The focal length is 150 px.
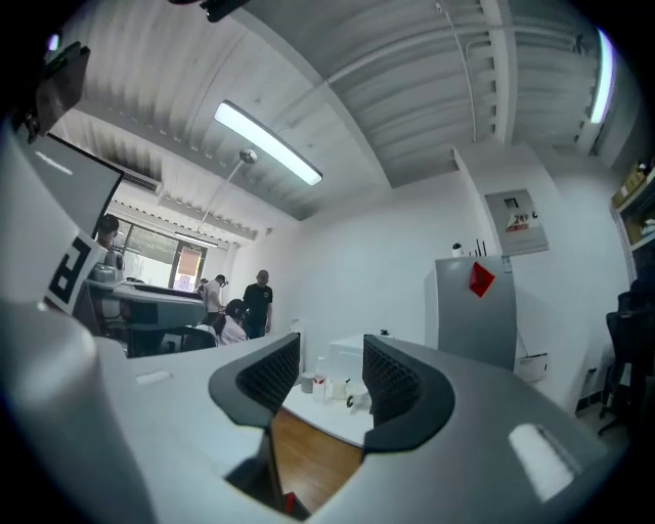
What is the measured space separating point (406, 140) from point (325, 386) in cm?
217.7

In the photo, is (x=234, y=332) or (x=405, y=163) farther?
(x=405, y=163)

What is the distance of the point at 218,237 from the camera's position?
4.095 m

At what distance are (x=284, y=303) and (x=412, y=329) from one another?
1941 millimetres

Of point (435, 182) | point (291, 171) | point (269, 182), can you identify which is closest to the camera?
point (435, 182)

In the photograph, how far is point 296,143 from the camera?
1.473m

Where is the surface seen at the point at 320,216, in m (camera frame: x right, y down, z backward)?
(-0.163, -0.716, -2.471)

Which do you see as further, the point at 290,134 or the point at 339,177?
the point at 339,177

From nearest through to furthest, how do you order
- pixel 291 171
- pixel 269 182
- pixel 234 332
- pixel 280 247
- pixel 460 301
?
1. pixel 460 301
2. pixel 234 332
3. pixel 291 171
4. pixel 269 182
5. pixel 280 247

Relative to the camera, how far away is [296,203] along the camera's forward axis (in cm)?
257.6

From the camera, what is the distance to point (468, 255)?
112.8cm

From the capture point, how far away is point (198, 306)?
4.84 inches

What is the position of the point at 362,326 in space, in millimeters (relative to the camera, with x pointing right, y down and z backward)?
(344, 719, -1572)

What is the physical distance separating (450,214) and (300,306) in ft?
7.267

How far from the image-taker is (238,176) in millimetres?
1885

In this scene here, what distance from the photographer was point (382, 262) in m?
1.641

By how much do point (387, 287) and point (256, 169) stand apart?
2.228 m

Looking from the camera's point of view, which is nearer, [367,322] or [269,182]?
[367,322]

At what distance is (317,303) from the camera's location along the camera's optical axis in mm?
2030

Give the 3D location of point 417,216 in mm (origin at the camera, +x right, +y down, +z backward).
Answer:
(938, -477, -1527)

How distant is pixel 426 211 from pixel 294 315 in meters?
2.228

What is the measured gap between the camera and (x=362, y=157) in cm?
160.8

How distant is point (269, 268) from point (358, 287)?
1.995 m
